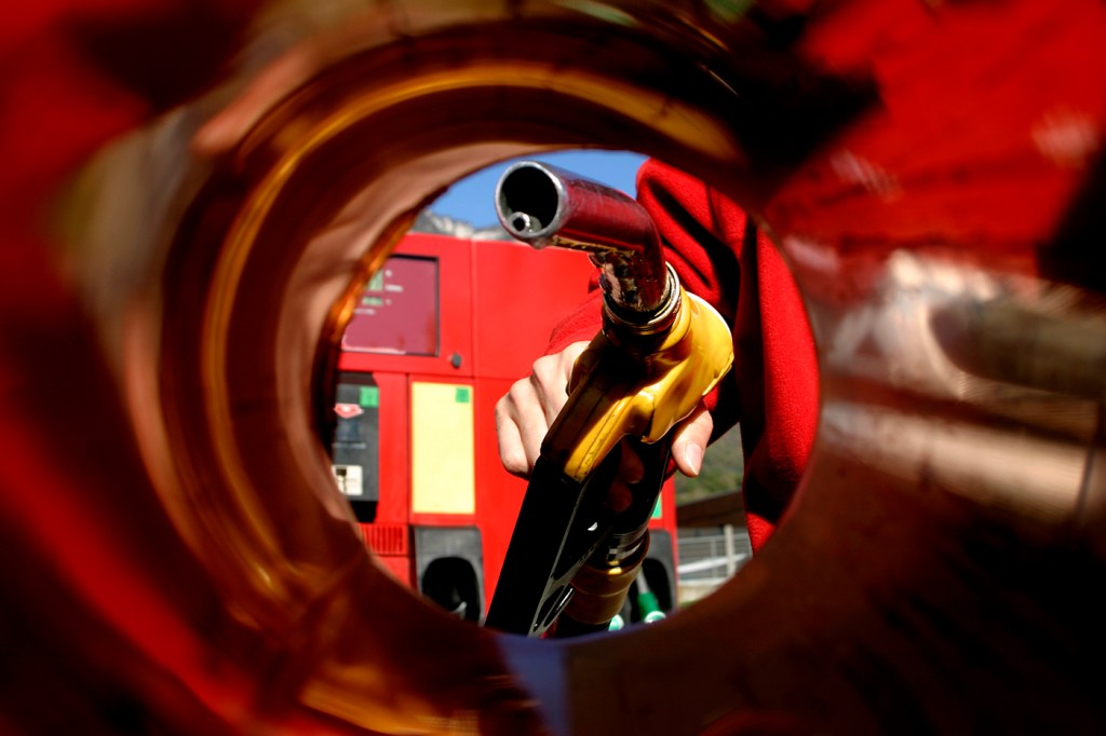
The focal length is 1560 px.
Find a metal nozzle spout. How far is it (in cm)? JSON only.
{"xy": [591, 232], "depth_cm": 65.3}
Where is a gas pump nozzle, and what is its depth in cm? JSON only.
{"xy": [602, 407], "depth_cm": 75.0}
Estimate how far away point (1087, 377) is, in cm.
50.6
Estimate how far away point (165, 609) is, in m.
0.526
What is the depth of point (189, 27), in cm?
50.6
